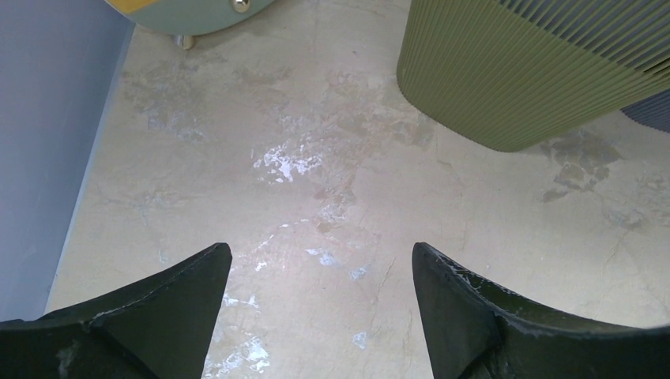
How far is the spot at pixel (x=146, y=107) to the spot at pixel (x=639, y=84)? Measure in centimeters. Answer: I'd say 47.3 cm.
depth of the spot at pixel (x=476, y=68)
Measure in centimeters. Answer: Roughly 28.6 cm from the viewpoint.
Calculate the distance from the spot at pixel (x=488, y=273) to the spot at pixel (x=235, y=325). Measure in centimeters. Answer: It's about 28.3 cm.
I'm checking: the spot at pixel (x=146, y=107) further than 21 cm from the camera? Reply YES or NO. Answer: YES
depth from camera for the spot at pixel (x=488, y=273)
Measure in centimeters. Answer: Maybe 37.9 cm.
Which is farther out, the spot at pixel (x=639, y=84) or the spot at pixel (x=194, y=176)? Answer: Probably the spot at pixel (x=194, y=176).
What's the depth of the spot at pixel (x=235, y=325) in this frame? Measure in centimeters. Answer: 36.3 cm.
